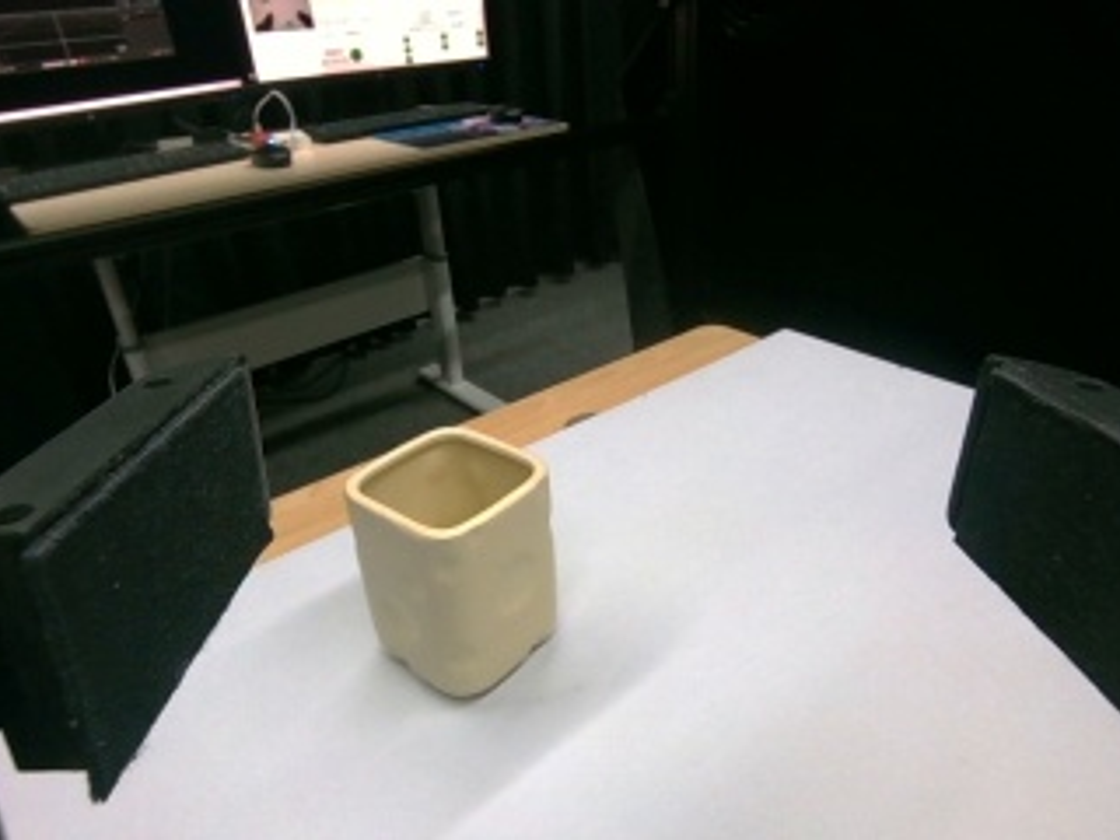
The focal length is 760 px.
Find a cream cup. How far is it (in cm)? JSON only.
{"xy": [449, 565], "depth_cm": 33.7}
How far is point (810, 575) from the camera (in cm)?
45.1
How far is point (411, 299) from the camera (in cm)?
202.8
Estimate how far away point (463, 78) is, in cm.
240.2
